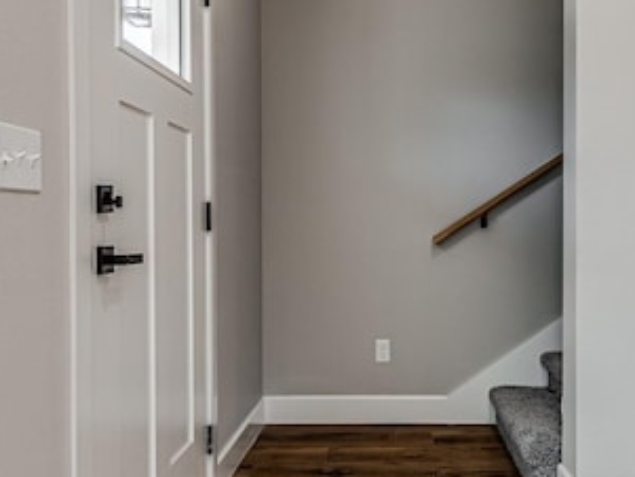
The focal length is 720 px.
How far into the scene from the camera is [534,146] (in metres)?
3.32

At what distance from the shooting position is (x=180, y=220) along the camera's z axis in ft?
7.06

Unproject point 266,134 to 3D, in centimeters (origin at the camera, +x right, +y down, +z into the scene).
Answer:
(-23, -49, 343)

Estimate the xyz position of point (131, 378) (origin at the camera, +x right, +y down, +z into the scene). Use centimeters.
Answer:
(-43, 33, 173)

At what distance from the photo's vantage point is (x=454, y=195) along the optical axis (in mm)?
3364

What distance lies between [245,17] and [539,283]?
1.78 m

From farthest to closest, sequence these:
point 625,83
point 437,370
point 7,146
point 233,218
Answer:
point 437,370, point 233,218, point 625,83, point 7,146

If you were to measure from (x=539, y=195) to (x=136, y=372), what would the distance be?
2206mm

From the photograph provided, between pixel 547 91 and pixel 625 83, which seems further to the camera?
pixel 547 91

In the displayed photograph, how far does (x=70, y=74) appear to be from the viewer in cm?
141

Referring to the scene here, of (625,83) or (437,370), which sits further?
(437,370)

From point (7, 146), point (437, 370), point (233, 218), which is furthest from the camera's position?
point (437, 370)

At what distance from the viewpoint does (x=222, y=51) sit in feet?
8.74

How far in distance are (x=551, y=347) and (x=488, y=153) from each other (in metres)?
0.96

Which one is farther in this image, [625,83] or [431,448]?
[431,448]

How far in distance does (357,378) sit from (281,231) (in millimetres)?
783

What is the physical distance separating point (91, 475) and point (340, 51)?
241 centimetres

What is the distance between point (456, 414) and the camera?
11.0 feet

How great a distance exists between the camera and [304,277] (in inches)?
135

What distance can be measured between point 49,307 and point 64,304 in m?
0.06

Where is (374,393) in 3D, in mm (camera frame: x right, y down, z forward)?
(274, 733, 3395)

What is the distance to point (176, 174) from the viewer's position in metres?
2.11

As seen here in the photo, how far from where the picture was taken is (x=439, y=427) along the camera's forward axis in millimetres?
3297
